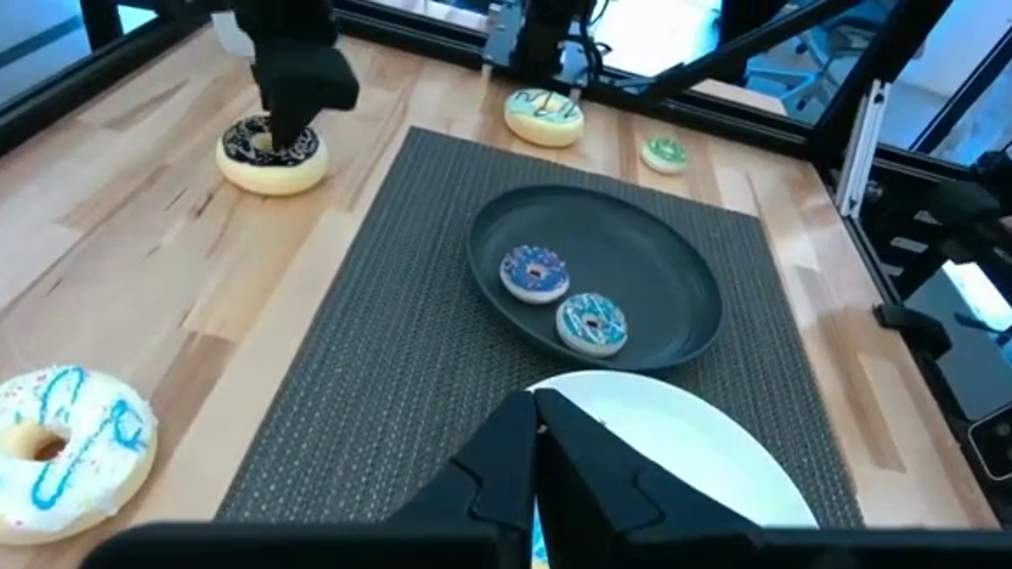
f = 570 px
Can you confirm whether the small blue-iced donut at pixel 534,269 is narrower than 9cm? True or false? True
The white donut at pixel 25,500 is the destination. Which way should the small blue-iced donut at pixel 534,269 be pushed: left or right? Left
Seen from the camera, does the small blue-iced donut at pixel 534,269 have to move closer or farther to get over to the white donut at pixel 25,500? Closer
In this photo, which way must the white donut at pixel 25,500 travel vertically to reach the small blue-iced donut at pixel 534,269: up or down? Up
